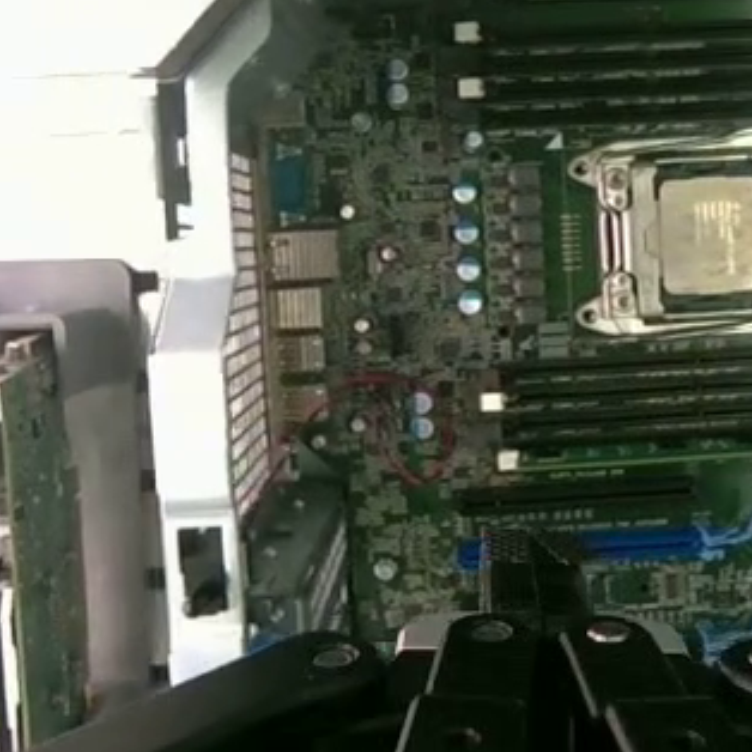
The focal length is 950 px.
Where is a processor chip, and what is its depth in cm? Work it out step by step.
Pixel: (712, 221)
Endpoints: (714, 176), (714, 293)
Size in the image = 293 - 176 = 117 px
Physical size: about 4.4 cm
Depth = focal length * physical size / size in the image = 950 * 4.4 / 117 = 35.7 cm
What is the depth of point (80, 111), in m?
0.370
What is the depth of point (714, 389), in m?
0.360
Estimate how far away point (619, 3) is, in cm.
35.2
